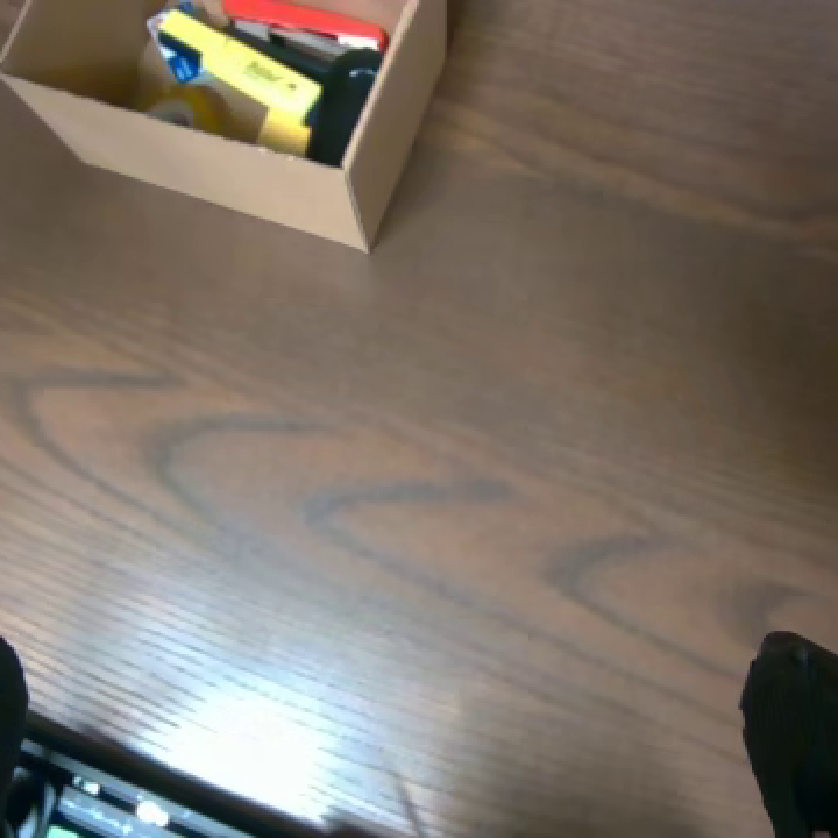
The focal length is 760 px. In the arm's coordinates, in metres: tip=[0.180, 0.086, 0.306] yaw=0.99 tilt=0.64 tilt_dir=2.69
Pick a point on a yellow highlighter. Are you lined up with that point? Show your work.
Yellow highlighter: pixel (236, 66)
Spot straight below the gripper: (432, 599)
Gap right in the image ≈ -0.108 m
Gap up in the image ≈ 0.300 m
Image right, in the arm's axes = (cos(yaw), sin(yaw)) = (cos(0.99), sin(0.99)) = (0.549, 0.836)
Image up, in the arm's axes = (-sin(yaw), cos(yaw)) = (-0.836, 0.549)
Move = gap right × image right + gap up × image up = -0.108 × (0.549, 0.836) + 0.300 × (-0.836, 0.549) = (-0.310, 0.074) m
Goal = tip + move = (0.180, 0.086) + (-0.310, 0.074) = (-0.130, 0.160) m
Length of the move = √((-0.310)² + 0.074²) = 0.319 m
Lined up (within 0.02 m)? 0.319 ≥ 0.02, so no
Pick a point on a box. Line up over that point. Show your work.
Box: pixel (82, 66)
Spot straight below the gripper: (432, 599)
Gap right in the image ≈ -0.193 m
Gap up in the image ≈ 0.297 m
Image right, in the arm's axes = (cos(yaw), sin(yaw)) = (cos(0.99), sin(0.99)) = (0.549, 0.836)
Image up, in the arm's axes = (-sin(yaw), cos(yaw)) = (-0.836, 0.549)
Move = gap right × image right + gap up × image up = -0.193 × (0.549, 0.836) + 0.297 × (-0.836, 0.549) = (-0.354, 0.002) m
Goal = tip + move = (0.180, 0.086) + (-0.354, 0.002) = (-0.174, 0.088) m
Length of the move = √((-0.354)² + 0.002²) = 0.354 m
Already lined up (within 0.02 m)? 0.354 ≥ 0.02, so no
